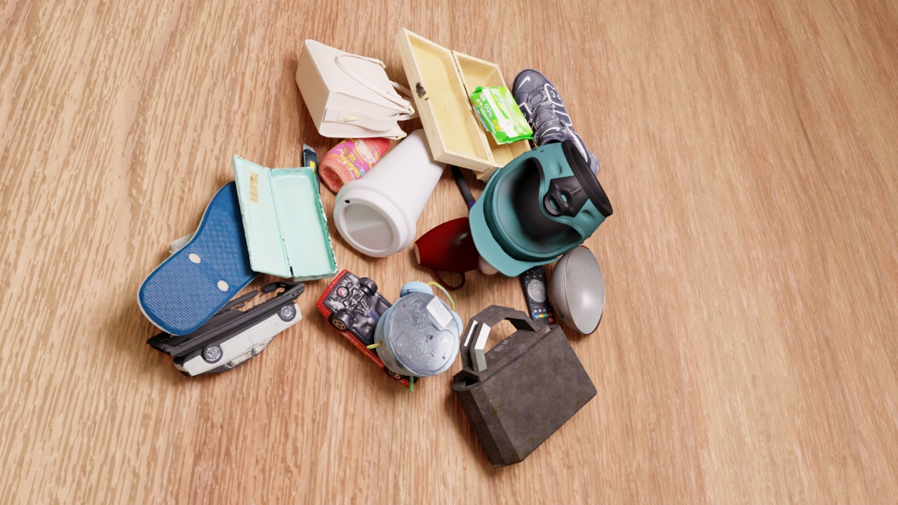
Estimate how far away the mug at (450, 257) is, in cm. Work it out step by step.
Endpoints: (440, 224), (459, 289)
Real span ≈ 10.8 cm
Span in the image = √((459 - 440)² + (289 - 224)²) = 68 px
Focal length ≈ 640 px
Distance = focal length × real span / span in the image = 640 × 10.8 / 68 = 101.6 cm
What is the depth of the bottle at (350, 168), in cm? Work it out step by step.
Endpoints: (325, 184), (389, 139)
Real span ≈ 12.7 cm
Span in the image = √((389 - 325)² + (184 - 139)²) = 78 px
Distance = focal length × real span / span in the image = 640 × 12.7 / 78 = 104.2 cm
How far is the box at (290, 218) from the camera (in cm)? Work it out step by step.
Endpoints: (234, 156), (334, 275)
Real span ≈ 22.3 cm
Span in the image = √((334 - 234)² + (275 - 156)²) = 155 px
Distance = focal length × real span / span in the image = 640 × 22.3 / 155 = 92.1 cm
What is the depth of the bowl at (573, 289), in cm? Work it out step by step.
Endpoints: (581, 245), (581, 333)
Real span ≈ 14.9 cm
Span in the image = 333 - 245 = 88 px
Distance = focal length × real span / span in the image = 640 × 14.9 / 88 = 108.4 cm
